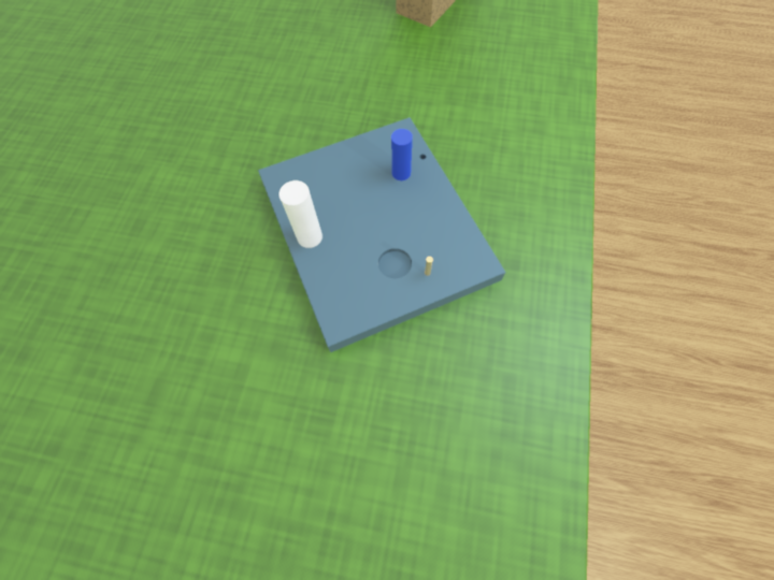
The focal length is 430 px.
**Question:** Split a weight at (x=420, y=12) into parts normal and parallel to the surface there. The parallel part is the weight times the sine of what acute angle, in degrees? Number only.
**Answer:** 90

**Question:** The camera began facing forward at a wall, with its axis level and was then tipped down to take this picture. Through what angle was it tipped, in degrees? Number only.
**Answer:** 66

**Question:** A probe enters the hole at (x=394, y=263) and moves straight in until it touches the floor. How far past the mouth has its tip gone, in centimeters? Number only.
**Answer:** 0.5

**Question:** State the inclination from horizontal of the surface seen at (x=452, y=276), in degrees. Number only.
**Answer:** 0

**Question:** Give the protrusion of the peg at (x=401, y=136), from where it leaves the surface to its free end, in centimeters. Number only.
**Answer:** 4.6

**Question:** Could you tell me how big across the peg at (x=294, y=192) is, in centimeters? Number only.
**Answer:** 2.1

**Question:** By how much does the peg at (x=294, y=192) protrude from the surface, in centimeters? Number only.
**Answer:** 6.2

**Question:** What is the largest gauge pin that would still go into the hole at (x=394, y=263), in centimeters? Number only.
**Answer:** 2.8

